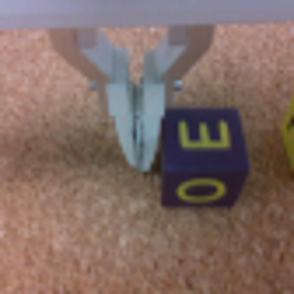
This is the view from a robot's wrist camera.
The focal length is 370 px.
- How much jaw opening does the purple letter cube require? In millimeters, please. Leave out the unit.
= 33
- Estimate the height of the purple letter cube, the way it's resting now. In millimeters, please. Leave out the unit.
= 35
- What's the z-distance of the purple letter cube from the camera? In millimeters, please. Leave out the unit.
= 153
